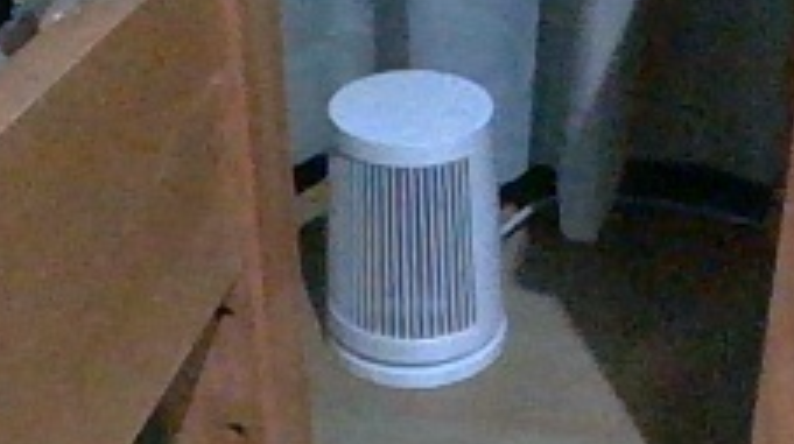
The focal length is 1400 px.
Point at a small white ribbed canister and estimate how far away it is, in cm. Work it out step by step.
Location: (417, 309)
Edge pixels: (417, 71), (417, 386)
Apparent span = 386 - 71 = 315 px
Actual span ≈ 21.8 cm
Depth = focal length × actual span / apparent span = 1400 × 21.8 / 315 = 96.9 cm
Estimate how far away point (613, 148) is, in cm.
101.6
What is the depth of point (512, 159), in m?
1.024
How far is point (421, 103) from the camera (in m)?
0.934
